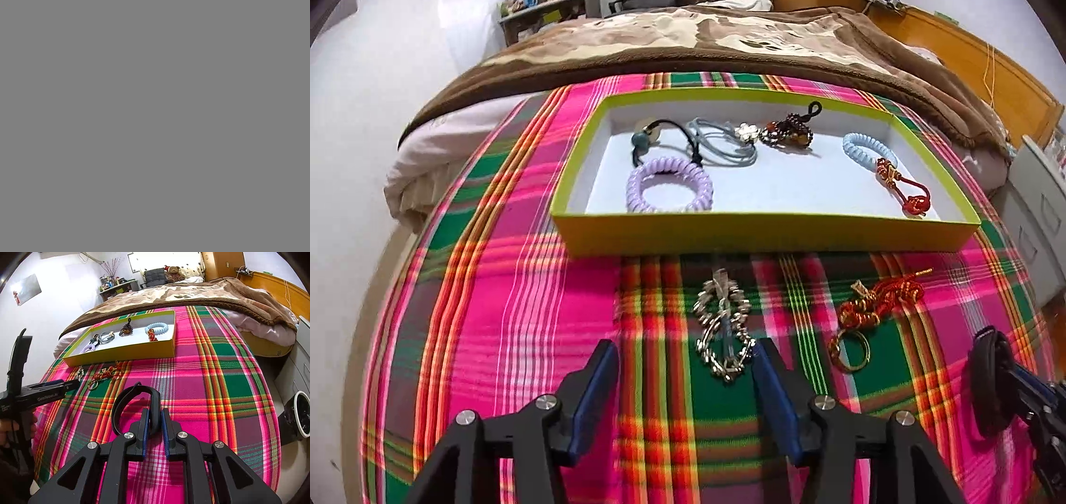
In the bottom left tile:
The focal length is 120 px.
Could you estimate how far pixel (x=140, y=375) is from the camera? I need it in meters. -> About 0.180 meters.
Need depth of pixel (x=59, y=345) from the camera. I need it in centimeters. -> Depth: 62.3 centimeters.
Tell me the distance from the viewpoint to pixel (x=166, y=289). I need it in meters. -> Its depth is about 0.996 meters.
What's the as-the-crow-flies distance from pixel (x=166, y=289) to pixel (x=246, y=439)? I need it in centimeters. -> I'd say 139.5 centimeters.
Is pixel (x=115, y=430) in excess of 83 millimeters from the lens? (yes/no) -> yes
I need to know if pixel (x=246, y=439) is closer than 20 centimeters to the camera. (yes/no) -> yes
